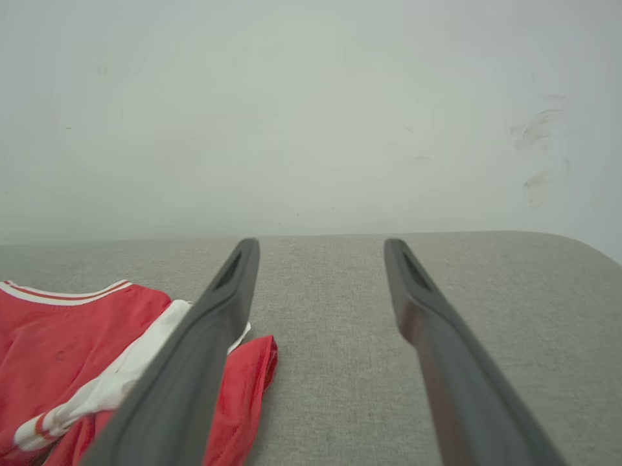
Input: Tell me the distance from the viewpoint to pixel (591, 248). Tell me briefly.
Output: It's 40.7 centimeters away.
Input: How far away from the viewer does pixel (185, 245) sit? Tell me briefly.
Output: Close to 45.5 centimeters.
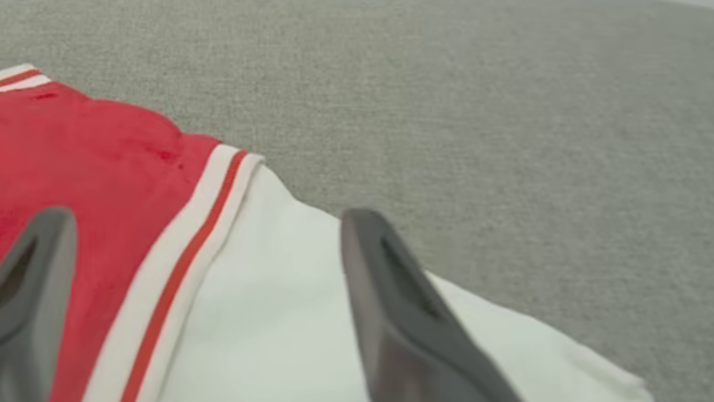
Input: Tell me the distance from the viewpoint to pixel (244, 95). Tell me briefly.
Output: It's 25.8 centimeters away.
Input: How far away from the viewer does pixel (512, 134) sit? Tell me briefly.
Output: Close to 26.8 centimeters.
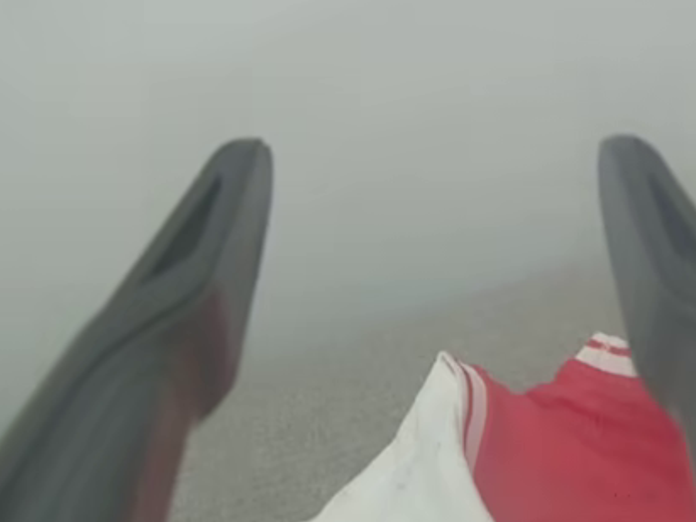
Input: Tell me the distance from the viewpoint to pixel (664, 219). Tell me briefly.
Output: It's 8.6 centimeters away.
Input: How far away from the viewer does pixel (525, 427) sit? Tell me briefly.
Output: Close to 35.7 centimeters.
